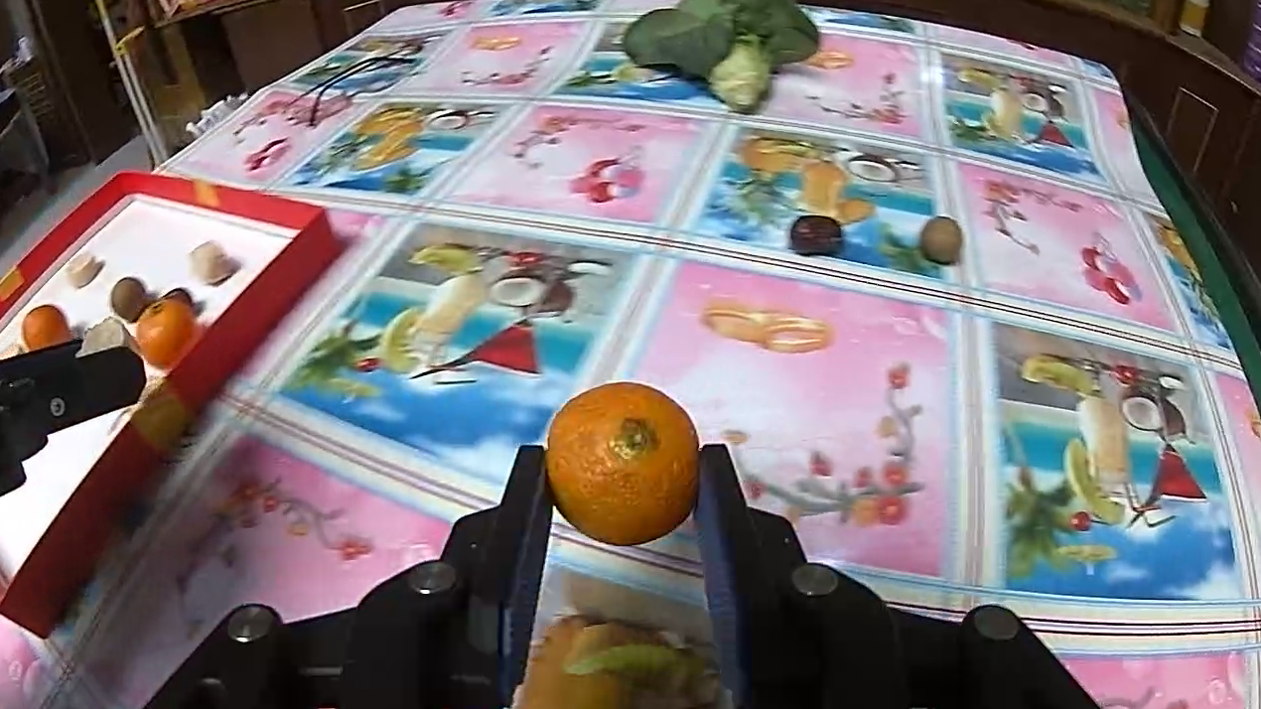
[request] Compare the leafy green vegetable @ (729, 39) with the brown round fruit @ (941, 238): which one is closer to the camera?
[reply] The brown round fruit, by the look of it.
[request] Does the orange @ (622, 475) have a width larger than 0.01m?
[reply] Yep.
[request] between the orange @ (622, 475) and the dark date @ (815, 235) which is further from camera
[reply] the dark date
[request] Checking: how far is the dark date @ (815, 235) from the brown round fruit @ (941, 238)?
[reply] approx 2.5in
